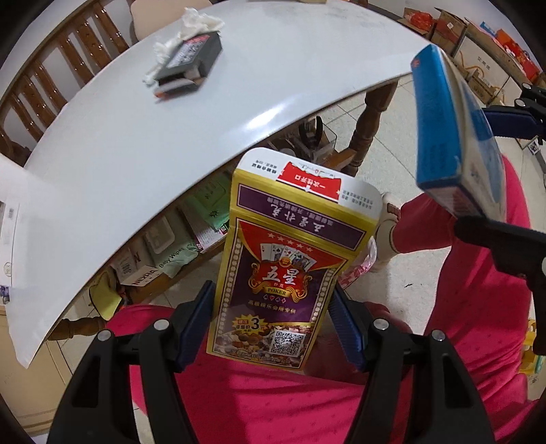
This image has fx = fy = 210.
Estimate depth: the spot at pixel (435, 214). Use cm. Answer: 31.9 centimeters
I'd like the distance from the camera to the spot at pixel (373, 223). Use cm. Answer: 7.0 centimeters
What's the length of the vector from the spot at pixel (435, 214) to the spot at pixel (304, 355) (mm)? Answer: 388 millimeters
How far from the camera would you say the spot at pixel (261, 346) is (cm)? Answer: 10.0 centimeters
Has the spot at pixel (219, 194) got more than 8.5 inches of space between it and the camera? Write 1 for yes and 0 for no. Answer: 1
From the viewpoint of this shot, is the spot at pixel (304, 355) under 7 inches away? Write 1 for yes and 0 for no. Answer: 1
